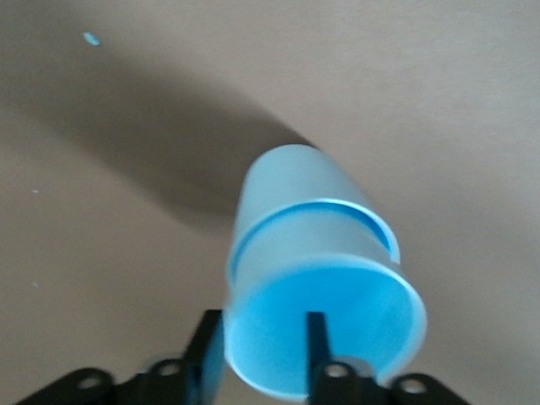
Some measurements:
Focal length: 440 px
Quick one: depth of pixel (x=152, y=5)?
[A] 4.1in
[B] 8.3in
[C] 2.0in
B
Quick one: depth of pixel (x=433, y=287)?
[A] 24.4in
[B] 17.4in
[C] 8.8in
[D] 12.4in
D
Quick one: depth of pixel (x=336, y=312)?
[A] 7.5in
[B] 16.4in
A
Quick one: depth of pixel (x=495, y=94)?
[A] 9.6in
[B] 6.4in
A
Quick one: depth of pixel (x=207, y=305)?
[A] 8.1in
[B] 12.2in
B
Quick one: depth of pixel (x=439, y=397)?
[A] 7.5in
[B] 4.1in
B
